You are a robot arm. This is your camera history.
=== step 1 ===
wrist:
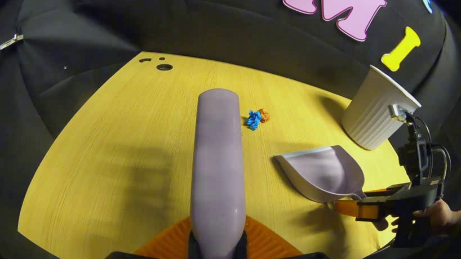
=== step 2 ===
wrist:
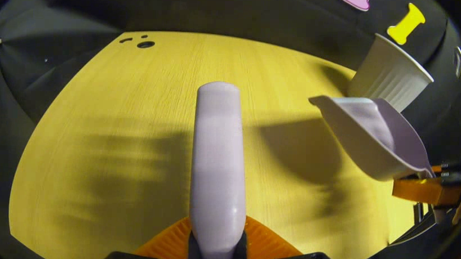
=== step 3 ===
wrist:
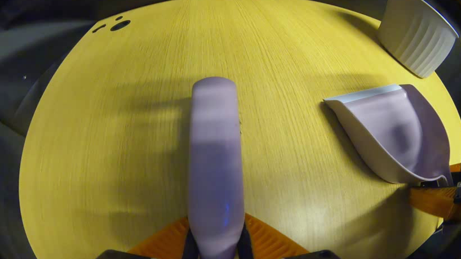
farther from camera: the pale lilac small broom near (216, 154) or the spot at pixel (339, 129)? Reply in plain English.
The spot at pixel (339, 129) is more distant.

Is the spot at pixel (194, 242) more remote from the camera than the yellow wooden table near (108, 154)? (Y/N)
N

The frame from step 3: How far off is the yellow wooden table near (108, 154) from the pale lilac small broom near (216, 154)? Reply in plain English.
About 128 millimetres.

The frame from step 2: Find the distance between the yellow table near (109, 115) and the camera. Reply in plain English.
Roughly 246 millimetres from the viewpoint.

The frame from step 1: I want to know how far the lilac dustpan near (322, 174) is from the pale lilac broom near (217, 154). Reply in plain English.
I get 345 millimetres.

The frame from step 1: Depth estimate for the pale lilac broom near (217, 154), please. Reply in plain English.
The pale lilac broom near (217, 154) sits about 120 millimetres away.

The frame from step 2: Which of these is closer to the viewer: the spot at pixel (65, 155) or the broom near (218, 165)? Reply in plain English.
It looks like the broom near (218, 165) is nearer.

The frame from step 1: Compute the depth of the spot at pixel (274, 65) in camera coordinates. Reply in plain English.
I'd say 660 millimetres.

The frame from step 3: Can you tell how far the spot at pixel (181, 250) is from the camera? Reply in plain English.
About 79 millimetres.

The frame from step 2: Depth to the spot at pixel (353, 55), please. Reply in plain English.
About 538 millimetres from the camera.

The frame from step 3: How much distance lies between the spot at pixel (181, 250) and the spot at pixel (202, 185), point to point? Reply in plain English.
Roughly 48 millimetres in a straight line.

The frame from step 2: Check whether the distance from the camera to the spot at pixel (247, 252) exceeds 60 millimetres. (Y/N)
Y

